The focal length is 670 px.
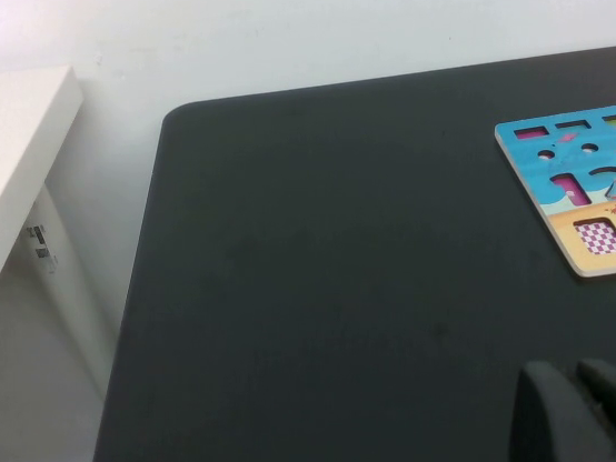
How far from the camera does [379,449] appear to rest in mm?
329

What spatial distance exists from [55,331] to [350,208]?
1.695 feet

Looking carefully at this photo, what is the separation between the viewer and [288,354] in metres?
0.379

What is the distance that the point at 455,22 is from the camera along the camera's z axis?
0.626 m

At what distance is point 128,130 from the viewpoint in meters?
0.673

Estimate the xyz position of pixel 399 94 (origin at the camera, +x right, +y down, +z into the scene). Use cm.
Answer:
(8.3, -12.3, 61.1)

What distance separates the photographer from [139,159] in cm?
69.6

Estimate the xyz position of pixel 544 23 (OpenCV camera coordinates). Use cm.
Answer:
(21.9, -19.3, 63.5)

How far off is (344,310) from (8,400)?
0.675 m

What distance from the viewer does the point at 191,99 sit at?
0.651 metres

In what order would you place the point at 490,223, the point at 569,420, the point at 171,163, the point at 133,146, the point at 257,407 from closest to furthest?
the point at 569,420 → the point at 257,407 → the point at 490,223 → the point at 171,163 → the point at 133,146

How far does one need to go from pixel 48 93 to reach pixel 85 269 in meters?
0.269

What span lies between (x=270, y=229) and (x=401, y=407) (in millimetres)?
171

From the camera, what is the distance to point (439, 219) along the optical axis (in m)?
0.460

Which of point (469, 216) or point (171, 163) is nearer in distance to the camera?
point (469, 216)

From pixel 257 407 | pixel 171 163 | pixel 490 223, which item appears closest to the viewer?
pixel 257 407

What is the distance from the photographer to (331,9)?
60.7 centimetres

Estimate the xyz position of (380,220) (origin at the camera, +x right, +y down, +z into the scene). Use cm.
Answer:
(5.0, -0.7, 46.6)

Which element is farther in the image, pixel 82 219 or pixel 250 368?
pixel 82 219

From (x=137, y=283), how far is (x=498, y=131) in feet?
0.980

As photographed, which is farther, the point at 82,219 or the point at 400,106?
the point at 82,219

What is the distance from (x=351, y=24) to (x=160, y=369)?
376mm

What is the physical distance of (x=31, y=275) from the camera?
0.765m
